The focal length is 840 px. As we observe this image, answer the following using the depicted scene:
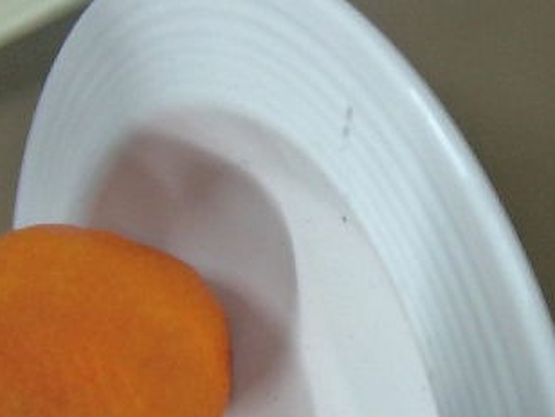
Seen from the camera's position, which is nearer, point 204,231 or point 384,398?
point 384,398

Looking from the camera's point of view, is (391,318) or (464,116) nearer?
(391,318)

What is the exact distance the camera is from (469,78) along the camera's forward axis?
19.4 centimetres

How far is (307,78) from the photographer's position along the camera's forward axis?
5.49 inches

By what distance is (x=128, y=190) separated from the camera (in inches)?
8.06

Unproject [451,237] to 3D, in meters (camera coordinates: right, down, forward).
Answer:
(0.025, 0.004, 0.119)

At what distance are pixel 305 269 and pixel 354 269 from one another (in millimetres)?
15

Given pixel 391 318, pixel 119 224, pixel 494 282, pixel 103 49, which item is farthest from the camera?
pixel 119 224

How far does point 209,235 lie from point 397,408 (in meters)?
0.061

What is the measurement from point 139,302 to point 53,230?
27 millimetres

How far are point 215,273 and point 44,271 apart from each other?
0.037m

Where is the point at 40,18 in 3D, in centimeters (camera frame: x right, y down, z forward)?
(-7.0, -5.6, 26.4)

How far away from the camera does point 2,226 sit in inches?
11.72

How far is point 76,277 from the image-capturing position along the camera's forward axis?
188 mm

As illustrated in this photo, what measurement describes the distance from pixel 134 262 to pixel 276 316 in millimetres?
34

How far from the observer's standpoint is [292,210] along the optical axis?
0.178 m

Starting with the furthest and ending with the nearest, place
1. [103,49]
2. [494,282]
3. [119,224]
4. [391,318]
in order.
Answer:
[119,224], [103,49], [391,318], [494,282]

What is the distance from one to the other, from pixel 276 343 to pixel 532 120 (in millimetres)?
78

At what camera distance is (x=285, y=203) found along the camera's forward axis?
0.178 m

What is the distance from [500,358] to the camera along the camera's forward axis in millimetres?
116

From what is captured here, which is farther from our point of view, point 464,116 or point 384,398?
point 464,116

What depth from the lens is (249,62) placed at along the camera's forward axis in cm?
15.2

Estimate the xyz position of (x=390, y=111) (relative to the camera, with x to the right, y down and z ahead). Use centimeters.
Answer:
(1.7, -1.5, 12.5)
